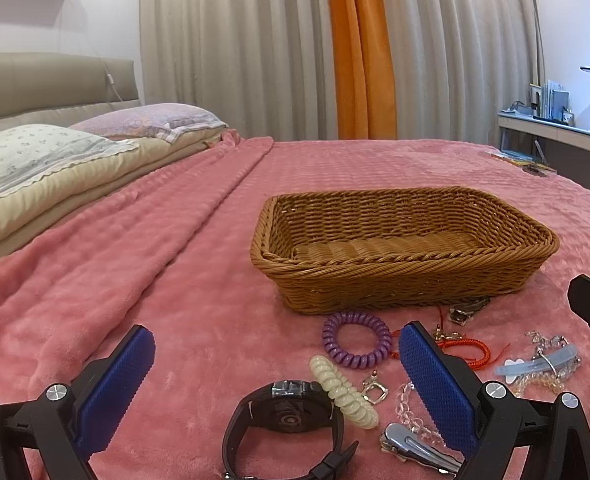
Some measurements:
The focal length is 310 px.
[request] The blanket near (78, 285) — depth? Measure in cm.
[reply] about 27.2 cm
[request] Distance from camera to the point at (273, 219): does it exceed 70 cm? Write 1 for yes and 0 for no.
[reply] 0
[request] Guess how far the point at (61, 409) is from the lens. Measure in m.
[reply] about 0.051 m
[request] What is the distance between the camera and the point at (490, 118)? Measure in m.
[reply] about 1.807 m
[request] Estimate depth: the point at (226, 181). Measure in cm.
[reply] about 64.1 cm
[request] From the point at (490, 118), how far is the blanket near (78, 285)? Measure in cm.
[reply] about 247.3 cm
